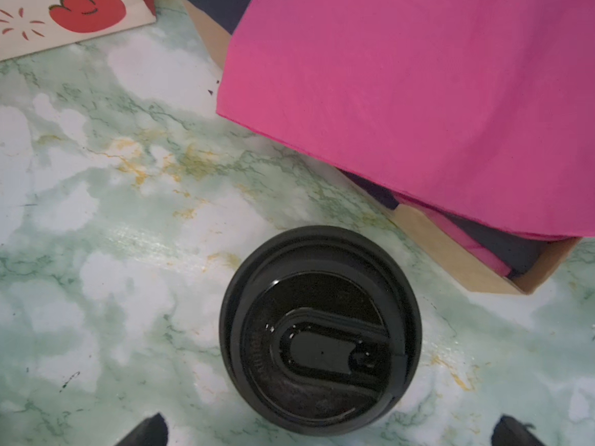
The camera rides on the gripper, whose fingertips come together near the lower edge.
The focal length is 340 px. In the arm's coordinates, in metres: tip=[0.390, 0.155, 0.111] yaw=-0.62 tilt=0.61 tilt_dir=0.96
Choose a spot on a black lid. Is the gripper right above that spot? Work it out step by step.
Black lid: pixel (321, 322)
Where the gripper would land: (323, 389)
Gap right in the picture ≈ -0.001 m
Gap up in the picture ≈ 0.025 m
Picture right, in the arm's axes = (cos(yaw), sin(yaw)) = (cos(-0.62), sin(-0.62)) = (0.814, -0.581)
Picture up, in the arm's axes = (-sin(yaw), cos(yaw)) = (0.581, 0.814)
Move = gap right · picture right + gap up · picture up = -0.001 · (0.814, -0.581) + 0.025 · (0.581, 0.814) = (0.014, 0.021) m
Goal = tip + move = (0.390, 0.155) + (0.014, 0.021) = (0.404, 0.176) m
Length of the move = √(0.014² + 0.021²) = 0.025 m
Lined up (within 0.02 m)? 0.025 ≥ 0.02, so no
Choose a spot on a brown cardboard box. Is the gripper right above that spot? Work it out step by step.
Brown cardboard box: pixel (208, 28)
Where the gripper would land: (323, 389)
Gap right in the picture ≈ -0.054 m
Gap up in the picture ≈ 0.153 m
Picture right, in the arm's axes = (cos(yaw), sin(yaw)) = (cos(-0.62), sin(-0.62)) = (0.814, -0.581)
Picture up, in the arm's axes = (-sin(yaw), cos(yaw)) = (0.581, 0.814)
Move = gap right · picture right + gap up · picture up = -0.054 · (0.814, -0.581) + 0.153 · (0.581, 0.814) = (0.045, 0.156) m
Goal = tip + move = (0.390, 0.155) + (0.045, 0.156) = (0.435, 0.311) m
Length of the move = √(0.045² + 0.156²) = 0.162 m
Lined up (within 0.02 m)? 0.162 ≥ 0.02, so no
